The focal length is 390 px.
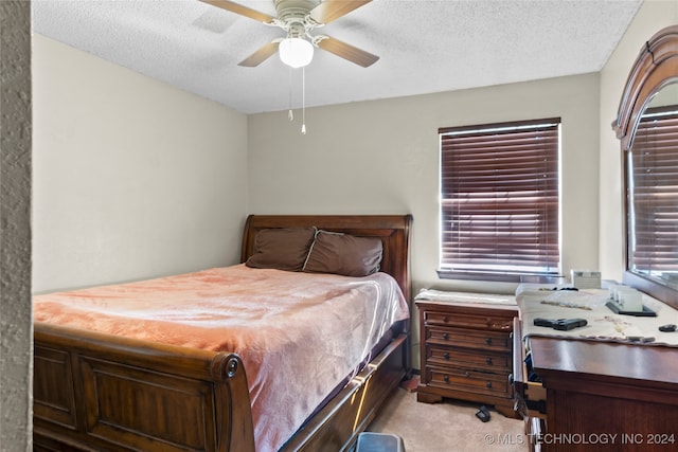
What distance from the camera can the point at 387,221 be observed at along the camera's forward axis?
130 inches

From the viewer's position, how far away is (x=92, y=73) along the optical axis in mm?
2537

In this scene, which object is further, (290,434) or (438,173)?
(438,173)

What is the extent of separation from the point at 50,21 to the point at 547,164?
10.8 ft

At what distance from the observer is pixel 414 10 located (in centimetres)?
198

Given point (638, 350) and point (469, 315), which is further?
point (469, 315)

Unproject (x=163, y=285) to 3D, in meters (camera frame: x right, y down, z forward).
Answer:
(-1.14, 0.39, 2.52)

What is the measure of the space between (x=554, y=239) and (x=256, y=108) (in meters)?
2.83

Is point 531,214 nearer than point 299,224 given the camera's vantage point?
Yes

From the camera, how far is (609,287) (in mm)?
1846

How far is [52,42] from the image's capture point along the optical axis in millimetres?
2303

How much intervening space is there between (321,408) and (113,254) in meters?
1.84

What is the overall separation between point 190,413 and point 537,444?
1.09 metres

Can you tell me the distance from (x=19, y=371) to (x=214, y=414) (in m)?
0.94

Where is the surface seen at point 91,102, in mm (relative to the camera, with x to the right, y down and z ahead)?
(-1618, -811, 2541)

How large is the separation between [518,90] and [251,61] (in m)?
2.02

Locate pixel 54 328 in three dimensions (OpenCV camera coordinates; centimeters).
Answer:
(-110, 40, 150)

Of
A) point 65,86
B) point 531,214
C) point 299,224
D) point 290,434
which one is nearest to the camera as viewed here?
point 290,434

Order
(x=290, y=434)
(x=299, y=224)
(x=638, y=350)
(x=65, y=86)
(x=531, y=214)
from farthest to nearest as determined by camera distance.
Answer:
1. (x=299, y=224)
2. (x=531, y=214)
3. (x=65, y=86)
4. (x=290, y=434)
5. (x=638, y=350)

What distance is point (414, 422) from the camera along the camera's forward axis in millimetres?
2480

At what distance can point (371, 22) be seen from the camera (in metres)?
2.12

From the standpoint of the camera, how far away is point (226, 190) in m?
3.69

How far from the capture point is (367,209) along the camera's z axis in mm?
3455
